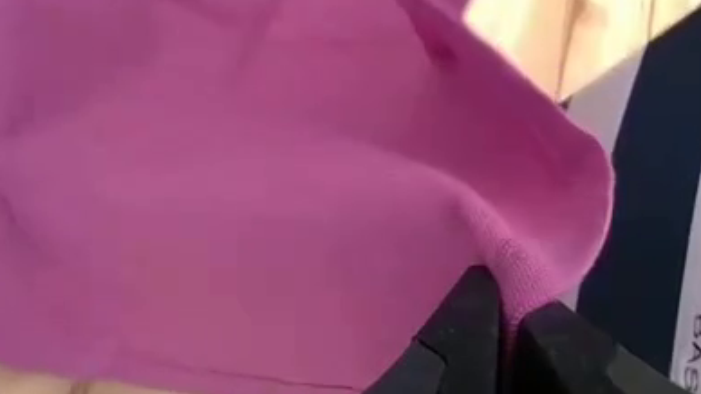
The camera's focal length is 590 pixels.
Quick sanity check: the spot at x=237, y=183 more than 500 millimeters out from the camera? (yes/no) No.
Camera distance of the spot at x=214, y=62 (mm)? The spot at x=214, y=62 sits about 336 millimeters away.
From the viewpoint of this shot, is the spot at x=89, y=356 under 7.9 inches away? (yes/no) No.
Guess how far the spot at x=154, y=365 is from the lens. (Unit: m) Roughly 0.296 meters from the viewpoint.
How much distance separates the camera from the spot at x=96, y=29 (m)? That's 0.327 meters.
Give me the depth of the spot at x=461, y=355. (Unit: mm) It's about 70 millimeters away.
